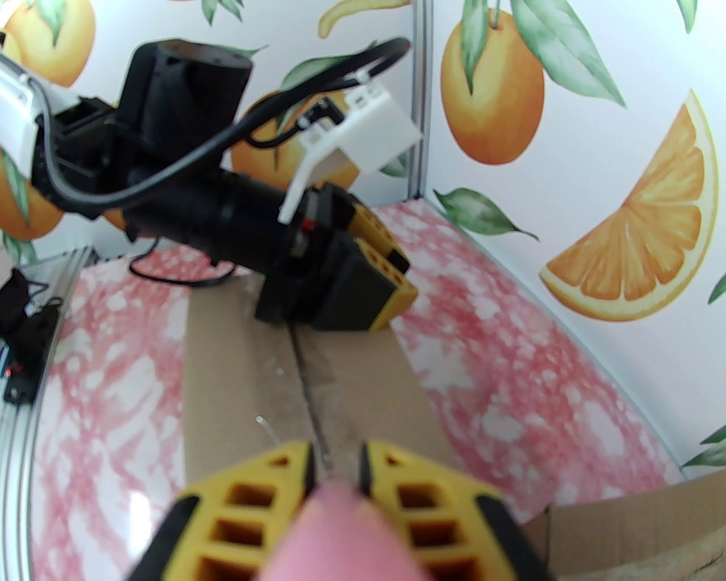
The distance between the lens and the surface at (235, 162) is 68.9 cm.
The surface at (302, 181) sits 20.9 cm from the camera.
Seen from the camera, the surface at (648, 286) lies at a depth of 32.2 cm.
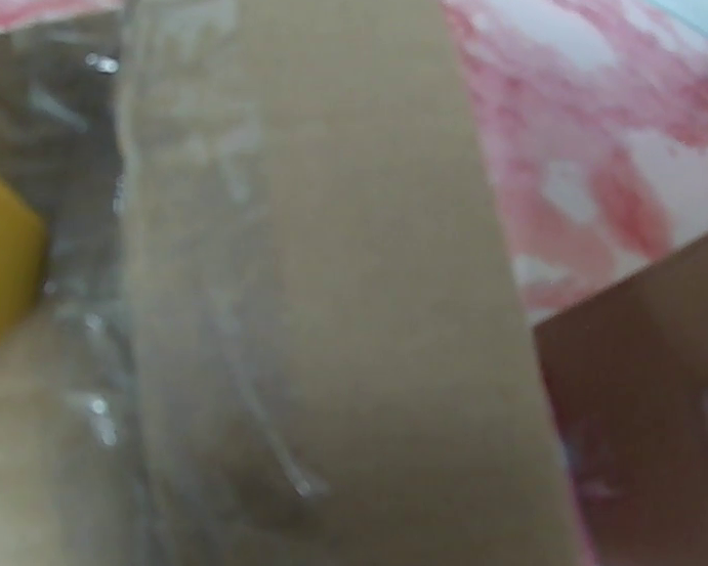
The distance between the lens and the surface at (322, 341) is 11.1 cm.
The surface at (262, 520) sits 10.2 cm from the camera.
Seen from the camera, the surface at (23, 425) lies at a depth of 10.6 cm.
